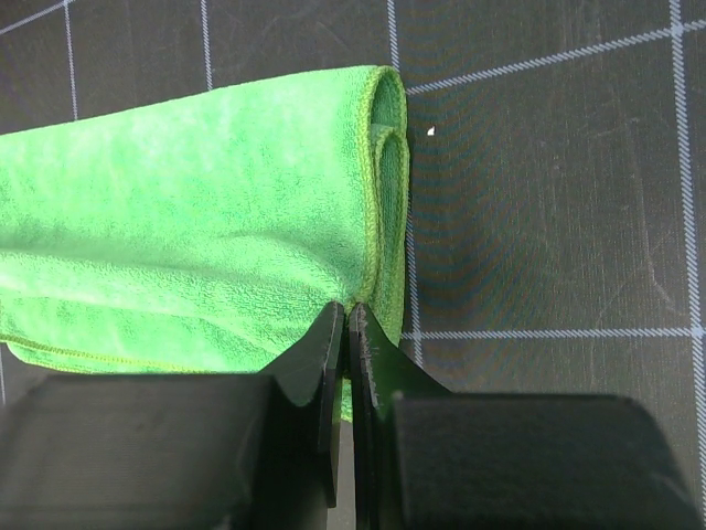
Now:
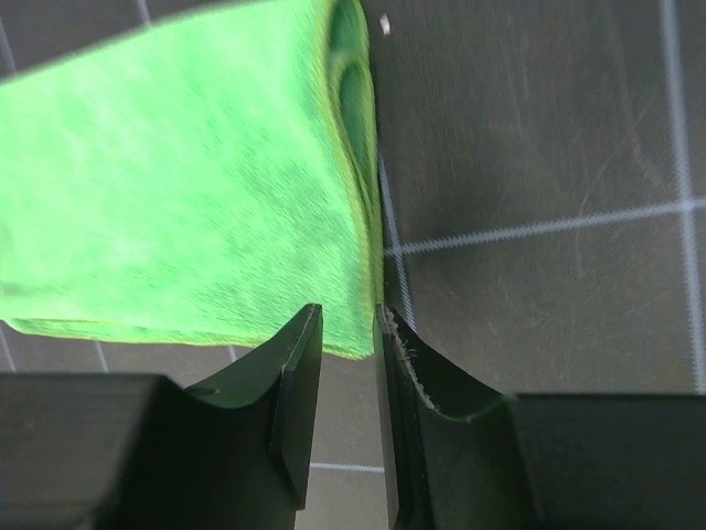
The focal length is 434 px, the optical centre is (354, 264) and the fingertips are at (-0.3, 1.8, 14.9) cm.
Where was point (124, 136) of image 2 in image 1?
[167, 177]
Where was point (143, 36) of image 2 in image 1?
[206, 93]
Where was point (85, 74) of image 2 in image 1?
[144, 120]
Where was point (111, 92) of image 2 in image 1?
[165, 137]
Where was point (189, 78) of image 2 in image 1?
[237, 129]
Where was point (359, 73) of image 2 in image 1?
[398, 149]
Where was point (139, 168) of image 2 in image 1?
[175, 207]
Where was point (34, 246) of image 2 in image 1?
[58, 275]
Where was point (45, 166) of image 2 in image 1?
[86, 199]
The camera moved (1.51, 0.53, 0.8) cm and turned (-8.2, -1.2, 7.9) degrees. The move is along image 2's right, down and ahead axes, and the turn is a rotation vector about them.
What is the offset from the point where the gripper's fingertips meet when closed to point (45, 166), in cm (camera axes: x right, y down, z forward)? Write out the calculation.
Same point in image 1: (86, 199)
Lens distortion: small
Without the rotation = (86, 199) rotated by (8.2, 1.2, -7.9) degrees = (81, 173)
Parallax in x = 81 - 45 = 36 px
Pixels from centre = 81 - 354 = -273 px
Depth = (focal length * move right - pixels from centre * move ahead) / parallax = (434 * 1.51 - (-273) * 0.8) / 36 = (655.34 - (-218.4)) / 36 = 873.74 / 36 = 24.3 cm
Right of the camera ≈ -17.6 cm
Down from the camera ≈ -5.6 cm
From the fingertips = (right, down, depth) - fingertips = (-17.6, -5.6, 24.3) - (-0.3, 1.8, 14.9) = (-17.3, -7.4, 9.4) cm
Is that point where the fingertips would close? no
